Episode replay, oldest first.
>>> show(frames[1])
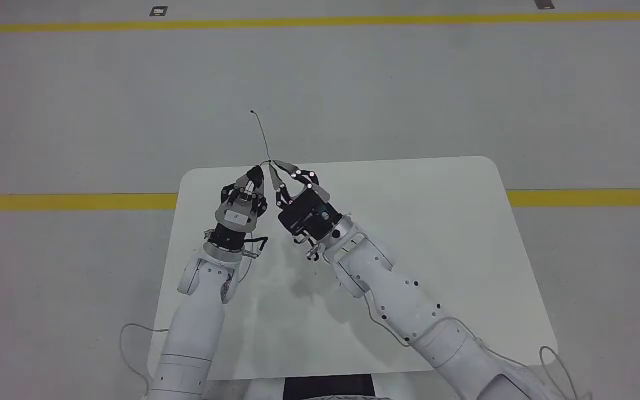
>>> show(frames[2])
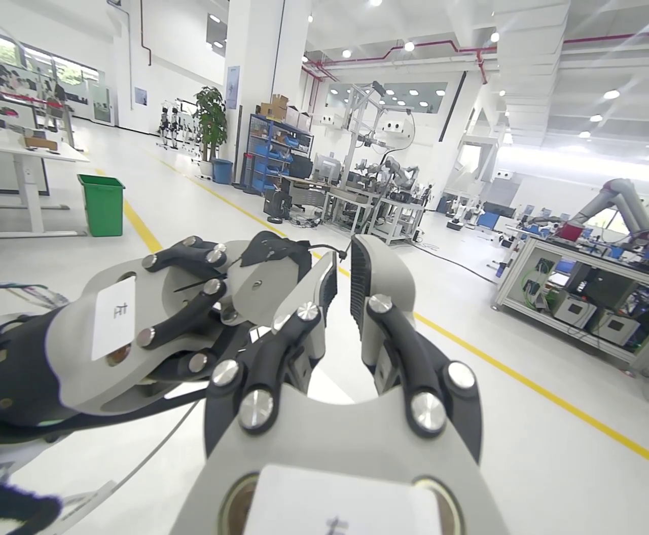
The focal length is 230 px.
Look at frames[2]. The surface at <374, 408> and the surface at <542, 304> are 3.30 m apart.
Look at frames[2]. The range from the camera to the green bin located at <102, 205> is 1.83 m.
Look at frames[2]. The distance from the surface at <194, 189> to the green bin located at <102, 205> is 2.34 m.
